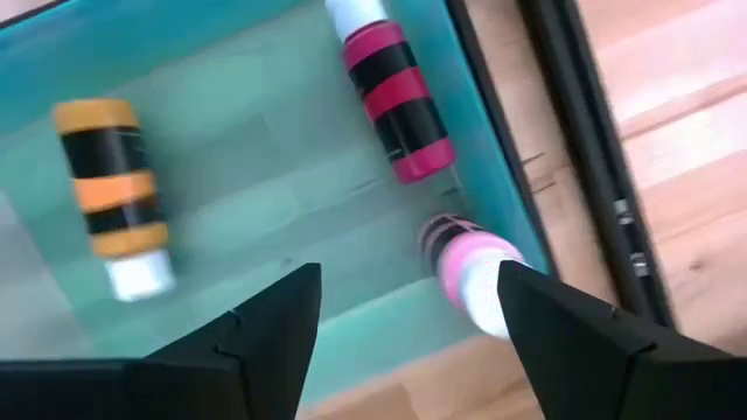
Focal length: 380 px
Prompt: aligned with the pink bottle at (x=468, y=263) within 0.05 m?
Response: yes

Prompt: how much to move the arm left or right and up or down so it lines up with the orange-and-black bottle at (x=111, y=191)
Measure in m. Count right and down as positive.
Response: -0.140, -0.001

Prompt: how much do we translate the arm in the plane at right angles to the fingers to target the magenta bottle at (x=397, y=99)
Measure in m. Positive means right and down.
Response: -0.003, -0.042

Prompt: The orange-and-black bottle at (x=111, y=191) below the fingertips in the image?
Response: no

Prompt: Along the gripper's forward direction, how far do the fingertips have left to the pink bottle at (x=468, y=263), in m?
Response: 0.027

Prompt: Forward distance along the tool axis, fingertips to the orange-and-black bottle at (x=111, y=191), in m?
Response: 0.075

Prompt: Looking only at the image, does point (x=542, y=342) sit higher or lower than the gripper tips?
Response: lower

